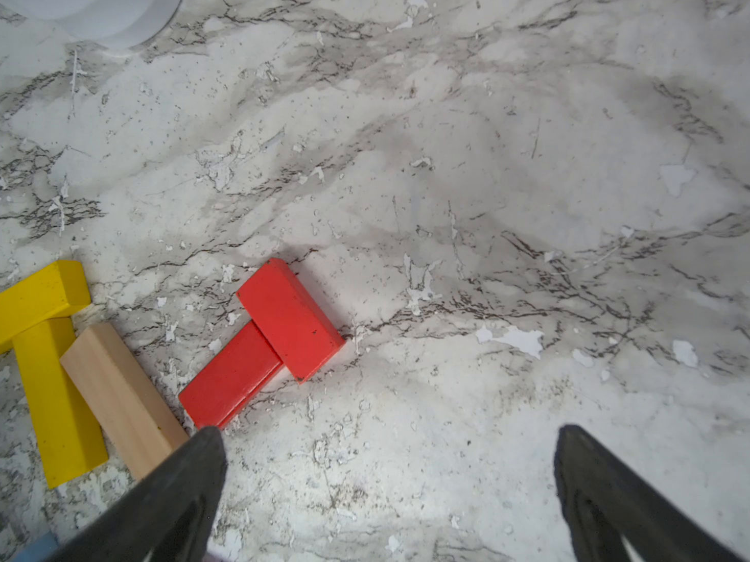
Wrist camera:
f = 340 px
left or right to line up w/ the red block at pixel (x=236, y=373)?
Left.
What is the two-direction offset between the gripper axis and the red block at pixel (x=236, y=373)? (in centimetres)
Left 8.1 cm / down 5.4 cm.
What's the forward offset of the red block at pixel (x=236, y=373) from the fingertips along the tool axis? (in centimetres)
Roughly 8.0 cm.
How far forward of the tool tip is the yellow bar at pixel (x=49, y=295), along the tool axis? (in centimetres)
Roughly 11.8 cm.
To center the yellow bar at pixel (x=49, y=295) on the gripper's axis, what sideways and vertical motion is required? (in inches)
Left 8.3 in / down 1.2 in.
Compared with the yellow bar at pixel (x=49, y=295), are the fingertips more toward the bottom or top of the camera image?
Bottom.
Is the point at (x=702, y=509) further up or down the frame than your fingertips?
Down.
